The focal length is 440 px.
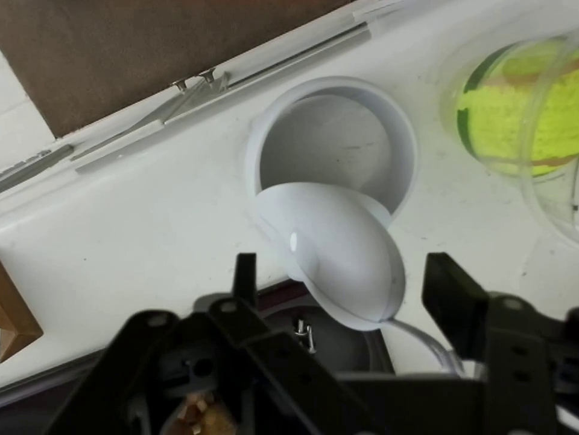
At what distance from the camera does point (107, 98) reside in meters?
1.377

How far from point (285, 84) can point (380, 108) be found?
54mm

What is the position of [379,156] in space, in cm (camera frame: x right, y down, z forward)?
(5.2, -3.6, 26.4)

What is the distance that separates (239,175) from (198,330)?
148mm

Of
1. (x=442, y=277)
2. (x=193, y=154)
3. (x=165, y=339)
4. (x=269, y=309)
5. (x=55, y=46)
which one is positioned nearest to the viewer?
(x=165, y=339)

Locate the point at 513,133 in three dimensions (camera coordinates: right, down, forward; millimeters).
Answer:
(99, -37, 204)

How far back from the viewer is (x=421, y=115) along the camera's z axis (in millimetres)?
261

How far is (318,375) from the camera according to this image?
88 millimetres

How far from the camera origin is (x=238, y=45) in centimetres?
139.0

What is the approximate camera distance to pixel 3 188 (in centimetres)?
83.1

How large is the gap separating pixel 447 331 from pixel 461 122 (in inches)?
4.85

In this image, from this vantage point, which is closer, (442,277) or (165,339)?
(165,339)

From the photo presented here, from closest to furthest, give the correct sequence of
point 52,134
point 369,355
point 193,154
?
1. point 193,154
2. point 369,355
3. point 52,134

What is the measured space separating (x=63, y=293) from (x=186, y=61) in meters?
1.253

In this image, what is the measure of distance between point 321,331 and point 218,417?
0.082 m

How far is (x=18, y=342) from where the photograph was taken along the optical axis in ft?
0.821

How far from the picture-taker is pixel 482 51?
25.4cm

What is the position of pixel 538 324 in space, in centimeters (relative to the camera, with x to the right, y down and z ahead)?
(6.6, 2.8, 12.2)

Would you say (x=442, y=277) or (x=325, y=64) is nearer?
(x=442, y=277)

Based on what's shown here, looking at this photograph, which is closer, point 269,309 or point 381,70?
point 381,70

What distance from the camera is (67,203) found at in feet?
0.807

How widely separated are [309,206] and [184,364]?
0.306 feet

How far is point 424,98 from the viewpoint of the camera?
0.258m
